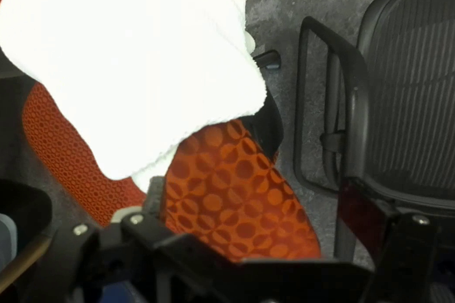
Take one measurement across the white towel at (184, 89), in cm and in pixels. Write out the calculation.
Actual size ≈ 15.0 cm
Edge pixels: (47, 89), (265, 89)
Size in pixels = 265 - 47 = 218 px
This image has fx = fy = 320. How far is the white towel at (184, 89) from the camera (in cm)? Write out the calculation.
Depth = focal length · actual size / size in pixels = 320 · 15.0 / 218 = 22.0 cm
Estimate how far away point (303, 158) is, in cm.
115.2
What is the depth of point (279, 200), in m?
0.209
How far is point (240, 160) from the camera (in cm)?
20.4
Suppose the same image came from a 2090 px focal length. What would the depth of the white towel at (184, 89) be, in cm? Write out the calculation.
Depth = focal length · actual size / size in pixels = 2090 · 15.0 / 218 = 143.8 cm
